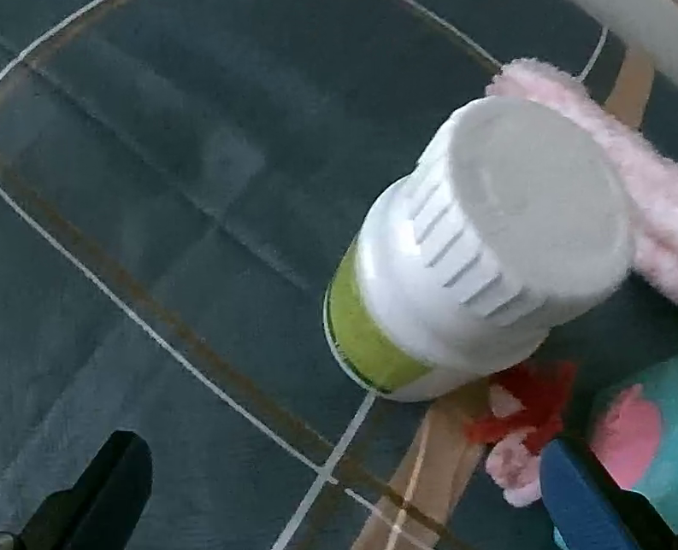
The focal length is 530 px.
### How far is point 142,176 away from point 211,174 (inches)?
1.1 inches

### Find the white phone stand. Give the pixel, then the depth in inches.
I don't see any white phone stand in this image.

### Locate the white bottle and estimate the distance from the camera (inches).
474,255, 3.7 inches

